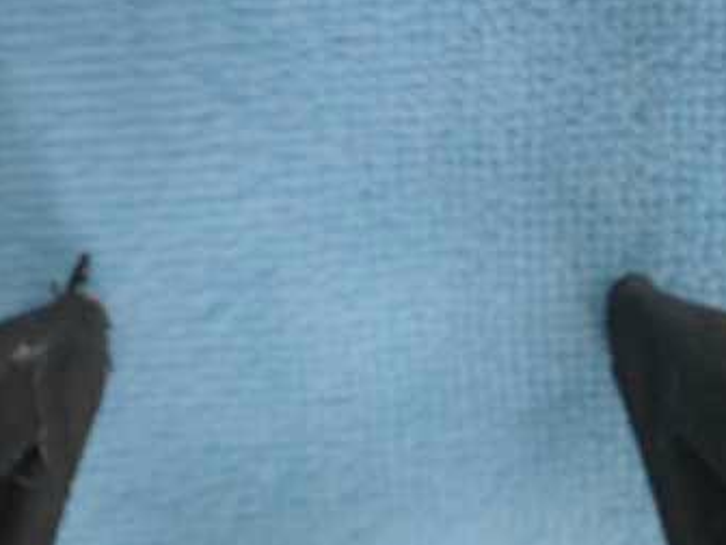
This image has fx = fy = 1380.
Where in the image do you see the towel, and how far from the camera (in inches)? (x=366, y=9), 5 in
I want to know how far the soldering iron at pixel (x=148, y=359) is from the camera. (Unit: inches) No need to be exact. soldering iron not visible
